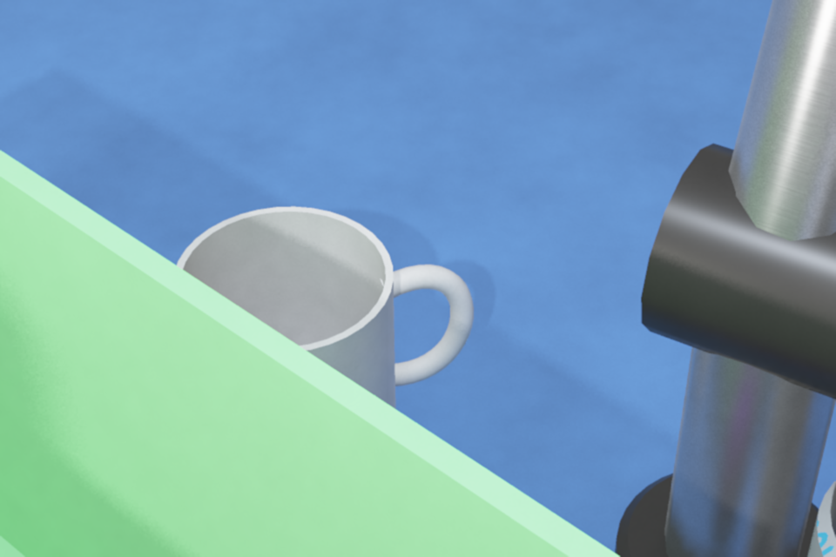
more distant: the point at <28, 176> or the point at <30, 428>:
point at <30, 428>
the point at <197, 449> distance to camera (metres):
0.492
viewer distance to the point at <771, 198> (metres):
0.497
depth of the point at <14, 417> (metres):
0.585
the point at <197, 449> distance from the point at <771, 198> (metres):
0.189
